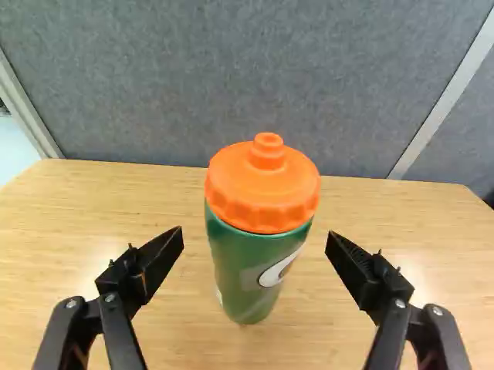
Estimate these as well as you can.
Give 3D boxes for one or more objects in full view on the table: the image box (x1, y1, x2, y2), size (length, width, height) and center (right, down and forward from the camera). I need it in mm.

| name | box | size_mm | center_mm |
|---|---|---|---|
| green bottle | [205, 133, 320, 324] | [59, 52, 216] | [4, 68, 157] |

